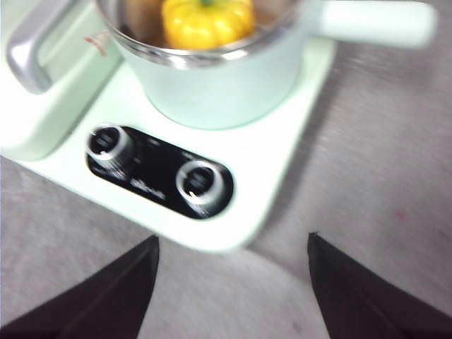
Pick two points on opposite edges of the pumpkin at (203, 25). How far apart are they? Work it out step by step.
True size ≈ 7.8 cm
Edge pixels: (163, 25), (255, 25)
Size in the image = 255 − 163 = 92 px
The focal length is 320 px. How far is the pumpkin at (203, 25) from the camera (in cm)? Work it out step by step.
Distance from the camera = focal length × true size / size in the image = 320 × 7.8 / 92 = 27.1 cm
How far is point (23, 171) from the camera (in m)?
0.341
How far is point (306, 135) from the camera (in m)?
0.330
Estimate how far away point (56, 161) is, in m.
0.276
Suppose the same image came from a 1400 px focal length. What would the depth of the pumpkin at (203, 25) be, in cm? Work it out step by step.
Distance from the camera = focal length × true size / size in the image = 1400 × 7.8 / 92 = 118.7 cm
